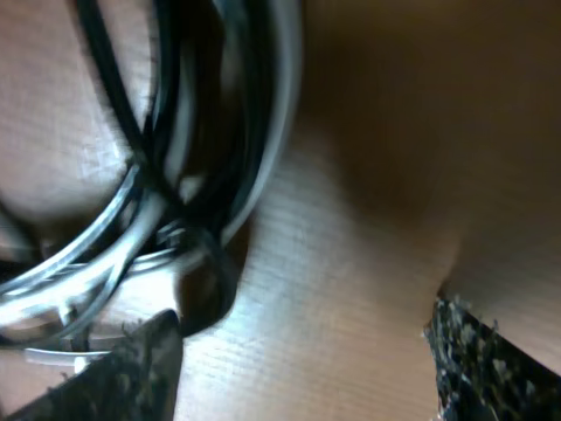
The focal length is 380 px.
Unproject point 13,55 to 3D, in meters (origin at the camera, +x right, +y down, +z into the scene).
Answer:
(-0.050, -0.029, 0.073)

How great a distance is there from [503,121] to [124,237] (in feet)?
0.281

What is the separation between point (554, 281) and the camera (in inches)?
3.46

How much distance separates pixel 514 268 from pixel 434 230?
2.3 centimetres

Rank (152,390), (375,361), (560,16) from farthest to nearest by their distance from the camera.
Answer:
(375,361) → (152,390) → (560,16)

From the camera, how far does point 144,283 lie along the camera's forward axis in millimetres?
98

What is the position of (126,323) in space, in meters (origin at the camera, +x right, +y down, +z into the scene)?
(-0.041, 0.030, 0.104)

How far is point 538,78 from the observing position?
2.65 inches

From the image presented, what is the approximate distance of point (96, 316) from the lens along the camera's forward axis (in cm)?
10.4

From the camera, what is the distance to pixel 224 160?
0.264ft

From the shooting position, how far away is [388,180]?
3.12 inches

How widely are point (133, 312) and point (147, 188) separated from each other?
0.124 ft

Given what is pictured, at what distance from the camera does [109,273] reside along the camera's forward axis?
3.78 inches

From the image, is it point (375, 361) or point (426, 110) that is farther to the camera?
point (375, 361)

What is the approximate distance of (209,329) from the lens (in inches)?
4.06

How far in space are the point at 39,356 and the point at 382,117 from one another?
0.116m

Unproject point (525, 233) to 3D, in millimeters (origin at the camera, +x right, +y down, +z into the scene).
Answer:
(55, 5, 82)

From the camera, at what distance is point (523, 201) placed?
79 millimetres

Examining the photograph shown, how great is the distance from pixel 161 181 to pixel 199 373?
0.061 meters

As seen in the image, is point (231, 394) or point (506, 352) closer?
point (506, 352)

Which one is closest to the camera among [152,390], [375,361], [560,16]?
[560,16]

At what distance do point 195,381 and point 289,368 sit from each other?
0.094 feet

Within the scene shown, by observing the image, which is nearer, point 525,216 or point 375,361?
point 525,216
